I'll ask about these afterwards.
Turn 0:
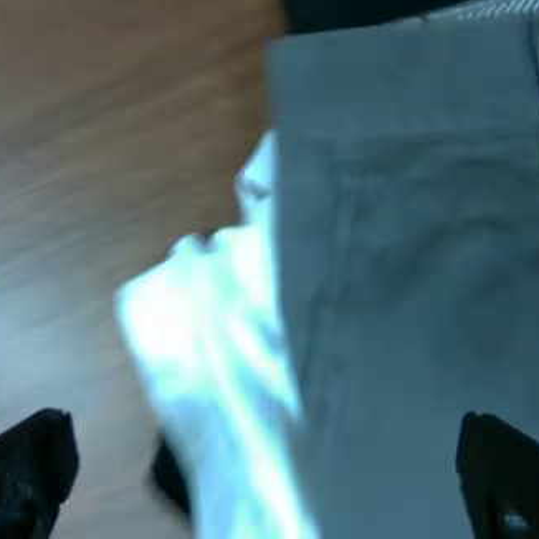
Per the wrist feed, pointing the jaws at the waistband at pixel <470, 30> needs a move up.
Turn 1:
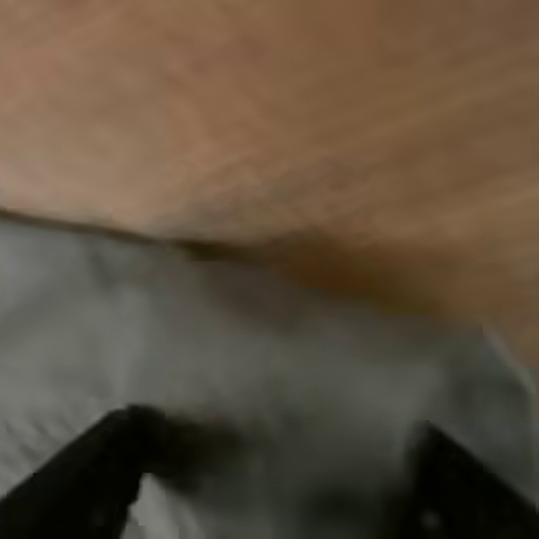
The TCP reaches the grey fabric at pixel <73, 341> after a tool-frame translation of 0.043 meters to the left, 0.002 meters up and 0.026 meters forward.
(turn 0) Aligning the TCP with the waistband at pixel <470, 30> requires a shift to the right.
